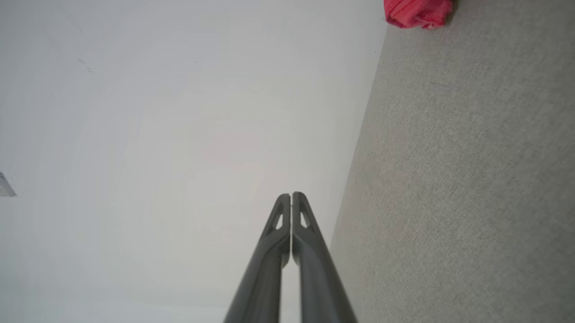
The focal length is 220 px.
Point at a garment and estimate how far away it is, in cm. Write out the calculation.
Pixel: (417, 13)
Edges: (385, 14), (448, 14)
Span in the image = 448 - 385 = 63 px
Actual span: about 5.4 cm
Depth = focal length * actual span / span in the image = 220 * 5.4 / 63 = 18.9 cm
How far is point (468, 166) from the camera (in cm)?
15.8
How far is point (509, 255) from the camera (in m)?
0.127
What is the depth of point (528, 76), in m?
0.121
